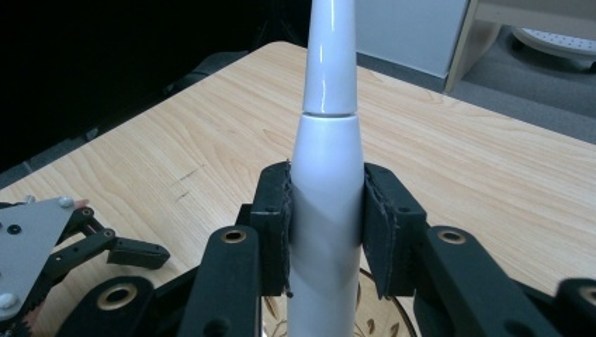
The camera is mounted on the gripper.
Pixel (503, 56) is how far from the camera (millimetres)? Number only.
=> 1462
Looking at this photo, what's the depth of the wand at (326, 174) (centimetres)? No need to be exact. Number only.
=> 8
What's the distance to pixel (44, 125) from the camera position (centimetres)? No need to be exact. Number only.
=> 113
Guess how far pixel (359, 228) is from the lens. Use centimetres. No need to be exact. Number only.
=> 9
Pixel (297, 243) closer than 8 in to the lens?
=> yes
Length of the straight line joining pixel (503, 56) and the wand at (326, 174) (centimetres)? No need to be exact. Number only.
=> 178
